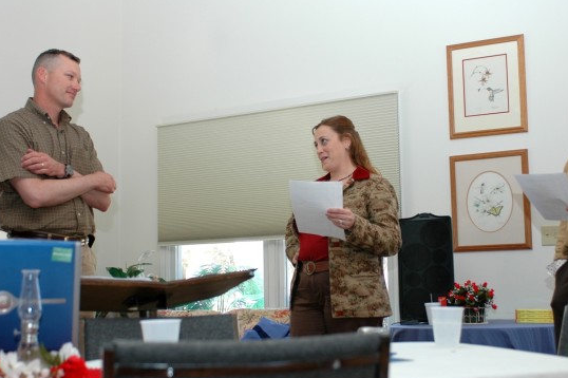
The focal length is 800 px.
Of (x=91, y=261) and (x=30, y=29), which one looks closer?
(x=91, y=261)

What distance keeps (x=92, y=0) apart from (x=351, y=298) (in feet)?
13.0

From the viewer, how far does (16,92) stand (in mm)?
5298

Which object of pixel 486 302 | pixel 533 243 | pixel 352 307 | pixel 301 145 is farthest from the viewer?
pixel 301 145

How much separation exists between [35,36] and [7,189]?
2.73 meters

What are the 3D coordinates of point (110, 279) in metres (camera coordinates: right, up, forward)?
(-0.46, -0.24, 2.11)

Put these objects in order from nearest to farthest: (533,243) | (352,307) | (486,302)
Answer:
(352,307) < (486,302) < (533,243)

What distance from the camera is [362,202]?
318 centimetres

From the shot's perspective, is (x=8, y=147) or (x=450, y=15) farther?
(x=450, y=15)

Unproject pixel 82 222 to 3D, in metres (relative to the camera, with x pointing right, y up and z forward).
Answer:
(-0.78, -0.13, 3.14)

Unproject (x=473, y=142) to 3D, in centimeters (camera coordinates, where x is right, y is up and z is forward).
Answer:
(117, 29, 490)

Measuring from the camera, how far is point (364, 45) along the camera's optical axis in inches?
211

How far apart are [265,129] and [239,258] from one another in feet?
3.13

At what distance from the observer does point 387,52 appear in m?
5.27

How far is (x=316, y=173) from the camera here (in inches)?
212

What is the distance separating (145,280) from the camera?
2.20 meters

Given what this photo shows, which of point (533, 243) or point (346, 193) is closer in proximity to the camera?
point (346, 193)

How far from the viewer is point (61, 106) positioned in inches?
132

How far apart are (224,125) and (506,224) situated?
216 cm

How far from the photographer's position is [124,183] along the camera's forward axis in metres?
6.20

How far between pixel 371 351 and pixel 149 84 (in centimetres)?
535

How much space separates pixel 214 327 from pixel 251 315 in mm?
3051

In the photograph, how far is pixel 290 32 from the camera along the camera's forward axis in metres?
5.64
